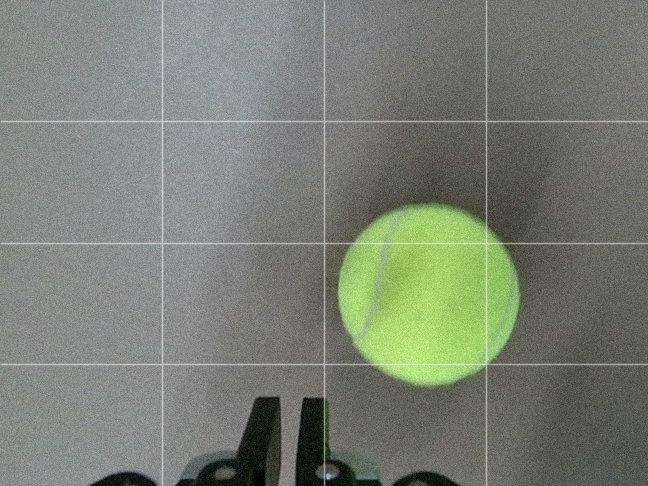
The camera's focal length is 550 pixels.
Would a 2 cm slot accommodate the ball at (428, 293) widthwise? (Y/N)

N

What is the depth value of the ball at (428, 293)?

Approximately 15.8 cm

